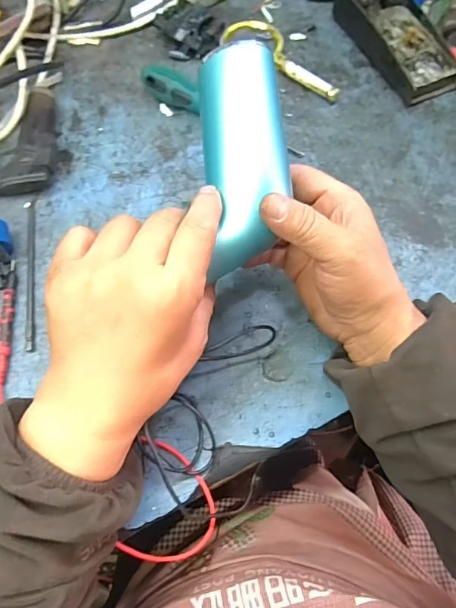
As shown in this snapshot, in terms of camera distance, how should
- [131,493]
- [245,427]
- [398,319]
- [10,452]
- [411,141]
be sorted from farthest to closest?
[411,141], [245,427], [398,319], [131,493], [10,452]

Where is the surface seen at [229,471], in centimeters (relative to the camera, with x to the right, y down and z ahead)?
(0.1, 13.0, 35.3)

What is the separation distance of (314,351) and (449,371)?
112mm

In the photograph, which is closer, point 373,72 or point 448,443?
point 448,443

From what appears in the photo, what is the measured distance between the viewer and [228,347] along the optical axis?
15.17 inches

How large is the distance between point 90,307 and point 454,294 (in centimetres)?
31.8

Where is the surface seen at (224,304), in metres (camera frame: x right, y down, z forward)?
(-0.003, 0.000, 0.402)

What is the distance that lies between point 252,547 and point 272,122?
32.3 centimetres

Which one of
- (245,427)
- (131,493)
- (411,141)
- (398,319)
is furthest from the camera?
(411,141)

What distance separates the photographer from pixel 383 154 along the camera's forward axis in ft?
1.53

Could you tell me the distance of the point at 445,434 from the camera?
311mm

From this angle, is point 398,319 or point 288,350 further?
point 288,350

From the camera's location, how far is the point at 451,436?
1.016 ft

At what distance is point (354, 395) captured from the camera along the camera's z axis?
33.0 centimetres

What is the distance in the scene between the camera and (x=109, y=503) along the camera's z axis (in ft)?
0.85

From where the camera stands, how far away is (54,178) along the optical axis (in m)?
0.45

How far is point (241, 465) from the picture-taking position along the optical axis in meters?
0.35

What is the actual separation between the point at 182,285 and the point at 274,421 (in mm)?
165

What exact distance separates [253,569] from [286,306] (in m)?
0.21

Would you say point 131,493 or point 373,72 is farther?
point 373,72

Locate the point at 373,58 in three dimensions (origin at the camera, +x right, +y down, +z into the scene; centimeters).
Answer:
(16.3, -27.5, 51.0)

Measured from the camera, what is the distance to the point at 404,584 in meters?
0.36

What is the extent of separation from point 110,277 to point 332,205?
6.57 inches
